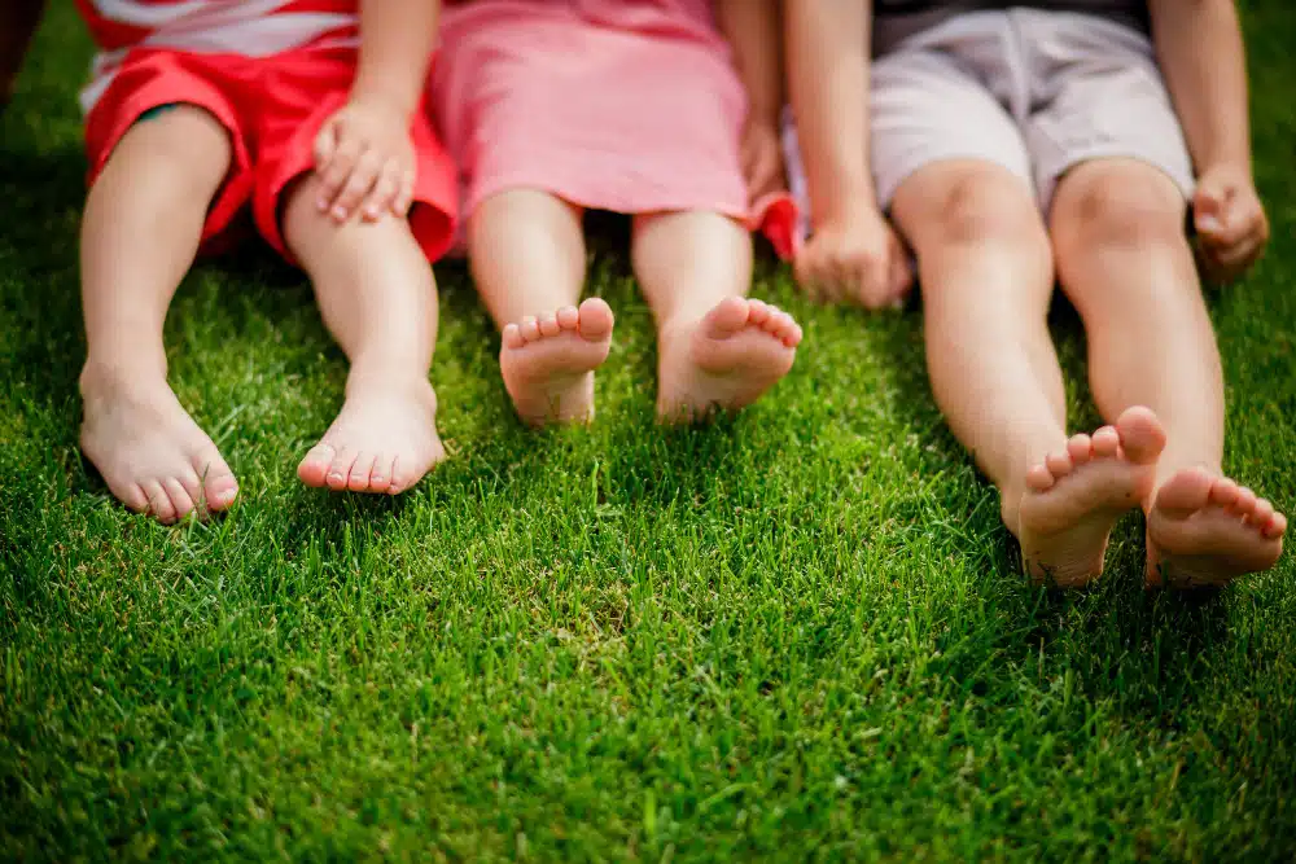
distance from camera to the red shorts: 141 cm
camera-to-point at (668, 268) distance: 141 cm
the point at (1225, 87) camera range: 149 cm
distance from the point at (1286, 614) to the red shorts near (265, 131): 93 cm
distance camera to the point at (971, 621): 114 cm
